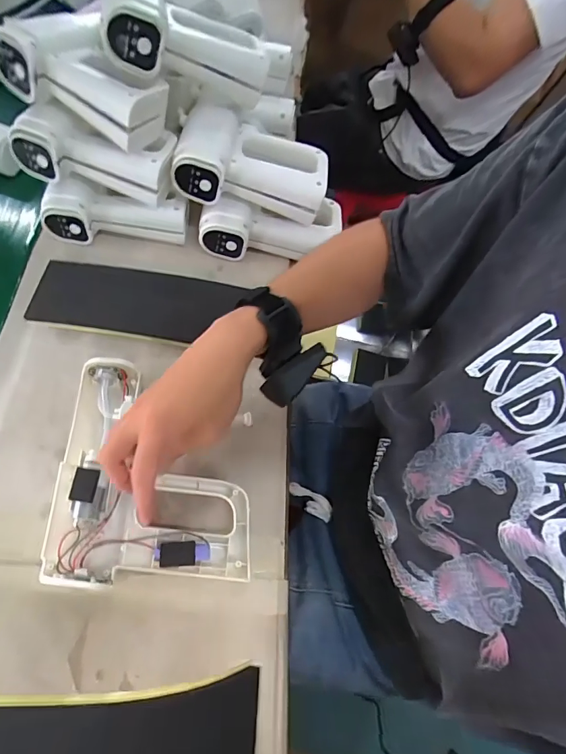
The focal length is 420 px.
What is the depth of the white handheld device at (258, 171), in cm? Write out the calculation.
Opposite edges: (177, 144), (325, 194)
Real size ≈ 19.2 cm
Apparent size = √((325 - 177)² + (194 - 144)²) = 156 px
Depth = focal length × real size / apparent size = 420 × 19.2 / 156 = 51.7 cm
